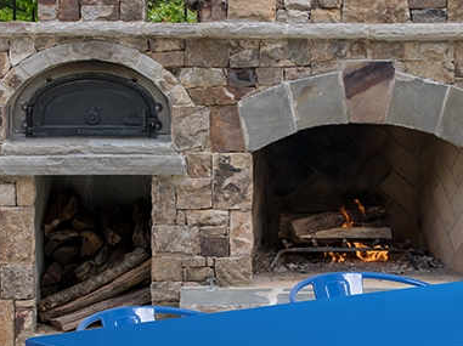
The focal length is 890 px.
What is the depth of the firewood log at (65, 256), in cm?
610.5
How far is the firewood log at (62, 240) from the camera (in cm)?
608.6
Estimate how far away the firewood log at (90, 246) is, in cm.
617.6
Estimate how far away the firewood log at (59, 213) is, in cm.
617.8
